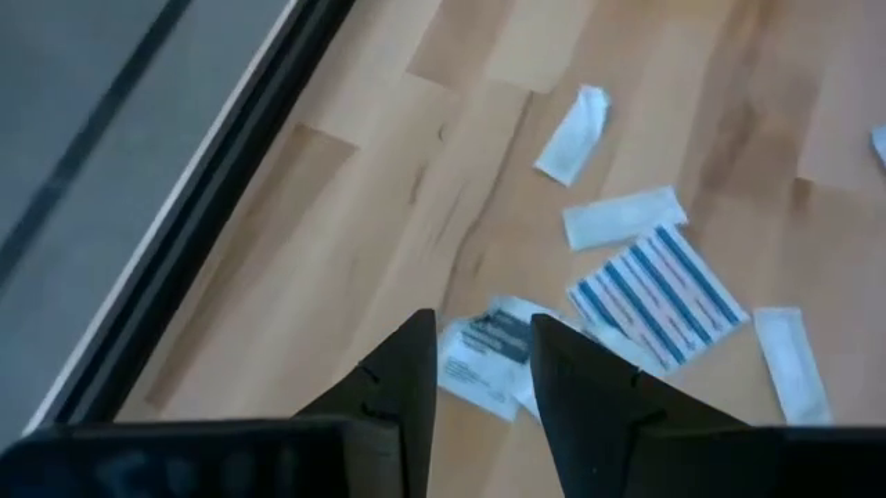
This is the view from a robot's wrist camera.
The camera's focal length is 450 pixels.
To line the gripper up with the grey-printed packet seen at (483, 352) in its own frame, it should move 0.7 centimeters to the right and 6.4 centimeters down.
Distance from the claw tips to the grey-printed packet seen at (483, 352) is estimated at 11.1 centimeters.
